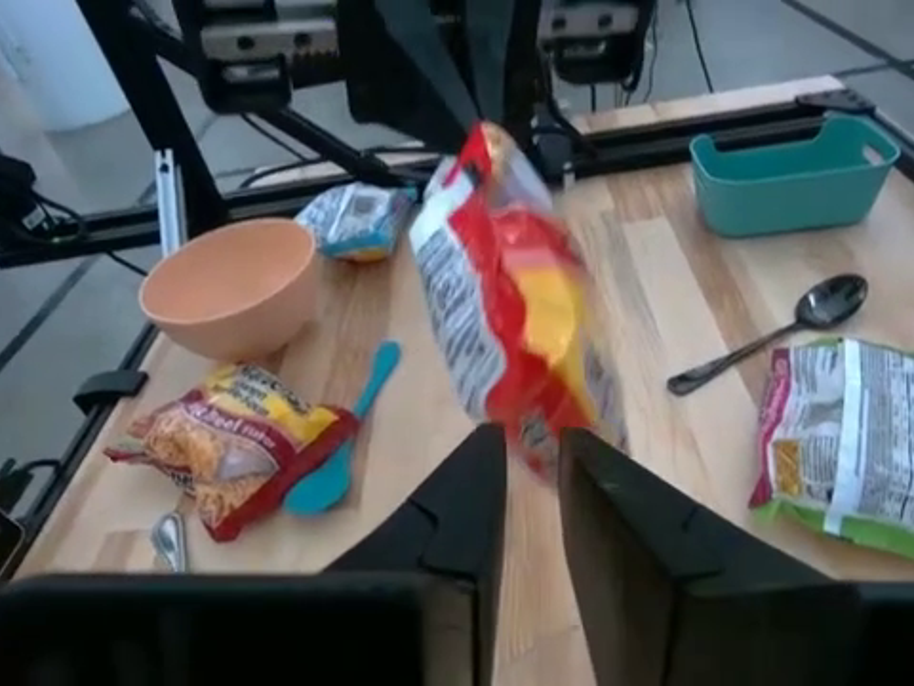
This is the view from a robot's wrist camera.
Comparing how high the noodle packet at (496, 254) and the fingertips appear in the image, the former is higher.
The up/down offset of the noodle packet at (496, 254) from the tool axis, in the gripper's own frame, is 2.6 centimetres up.
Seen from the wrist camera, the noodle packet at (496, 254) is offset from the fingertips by 0.6 centimetres left.
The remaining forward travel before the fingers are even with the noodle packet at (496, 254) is 4.1 centimetres.
